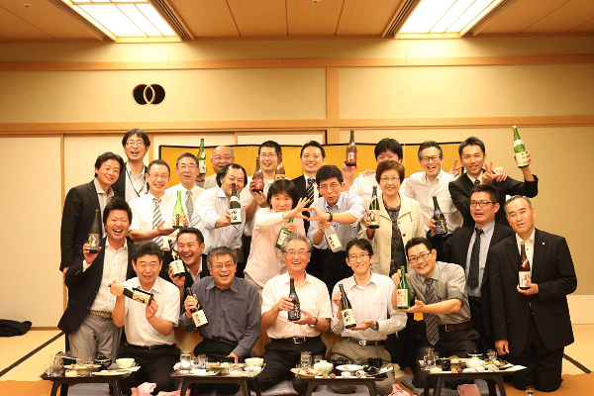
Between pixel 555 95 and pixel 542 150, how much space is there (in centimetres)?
75

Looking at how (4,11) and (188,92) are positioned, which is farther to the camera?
(188,92)

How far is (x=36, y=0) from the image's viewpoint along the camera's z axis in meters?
6.03

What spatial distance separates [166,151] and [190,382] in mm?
3812

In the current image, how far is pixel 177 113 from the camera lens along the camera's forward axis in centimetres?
752

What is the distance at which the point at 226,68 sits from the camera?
24.6 ft

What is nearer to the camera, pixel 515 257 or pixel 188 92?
pixel 515 257

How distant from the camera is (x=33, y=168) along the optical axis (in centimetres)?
756

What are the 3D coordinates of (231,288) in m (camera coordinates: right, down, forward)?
(-0.50, 0.68, 4.37)

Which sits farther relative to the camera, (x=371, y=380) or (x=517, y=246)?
(x=517, y=246)

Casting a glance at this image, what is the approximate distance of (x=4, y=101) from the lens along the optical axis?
24.7 ft

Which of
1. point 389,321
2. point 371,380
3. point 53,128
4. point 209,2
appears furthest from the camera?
point 53,128

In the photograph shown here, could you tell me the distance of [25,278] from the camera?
24.6ft

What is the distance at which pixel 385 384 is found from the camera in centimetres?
407

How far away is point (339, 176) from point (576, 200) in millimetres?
4247

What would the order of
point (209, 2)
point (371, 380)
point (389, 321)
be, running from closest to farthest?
1. point (371, 380)
2. point (389, 321)
3. point (209, 2)

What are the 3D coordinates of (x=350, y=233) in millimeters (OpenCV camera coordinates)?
(460, 299, 4926)

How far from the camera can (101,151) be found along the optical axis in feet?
25.0

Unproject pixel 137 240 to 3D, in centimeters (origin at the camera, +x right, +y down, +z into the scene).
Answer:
(-133, 35, 480)

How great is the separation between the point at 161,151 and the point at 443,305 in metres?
4.01

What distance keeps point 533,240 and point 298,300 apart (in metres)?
1.93

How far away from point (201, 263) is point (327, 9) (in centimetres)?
340

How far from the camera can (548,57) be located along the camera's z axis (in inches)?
295
